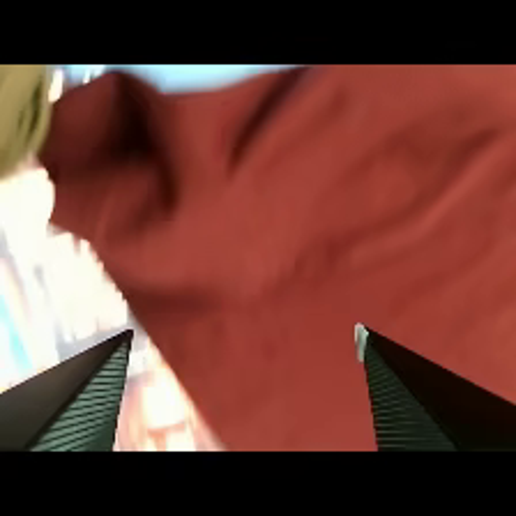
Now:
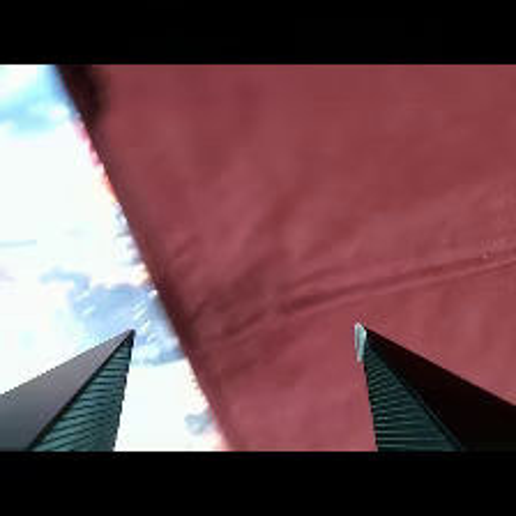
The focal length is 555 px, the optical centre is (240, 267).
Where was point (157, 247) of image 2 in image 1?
moved
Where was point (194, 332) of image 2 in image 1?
moved
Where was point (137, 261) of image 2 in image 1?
moved
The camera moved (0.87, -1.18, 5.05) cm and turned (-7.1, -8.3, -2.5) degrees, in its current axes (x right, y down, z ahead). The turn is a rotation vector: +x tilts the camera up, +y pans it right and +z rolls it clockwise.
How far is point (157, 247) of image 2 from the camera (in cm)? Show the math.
Same point in image 1: it moved, so can't triangulate
Depth by eye ≈ 20.6 cm
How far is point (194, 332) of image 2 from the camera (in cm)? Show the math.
Same point in image 1: it moved, so can't triangulate
Depth by eye ≈ 23.1 cm
